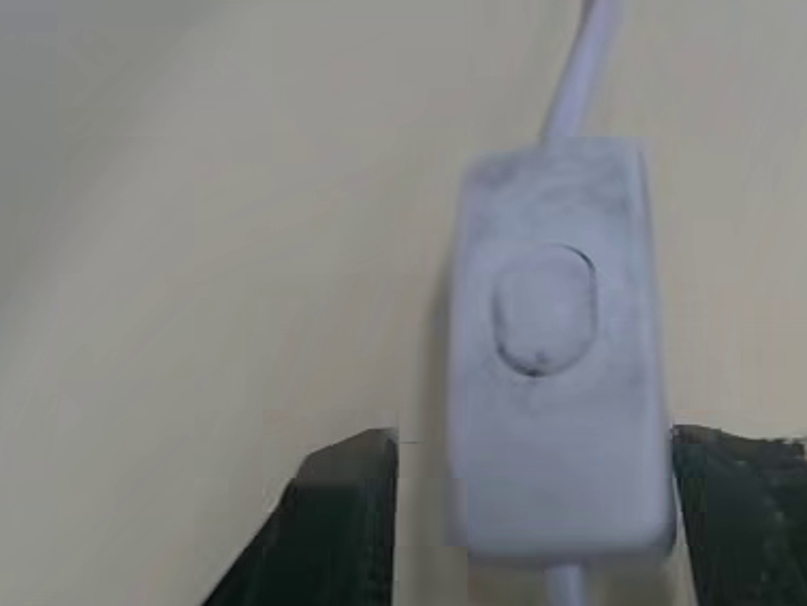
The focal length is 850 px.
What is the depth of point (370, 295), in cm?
13.6
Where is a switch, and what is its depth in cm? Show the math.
Position in the image: (556, 355)
Edges: (494, 310), (594, 310)
Apparent span = 594 - 494 = 100 px
True span ≈ 1.2 cm
Depth = focal length × true span / apparent span = 850 × 1.2 / 100 = 10.2 cm
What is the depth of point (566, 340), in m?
0.097
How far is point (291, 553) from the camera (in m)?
0.076
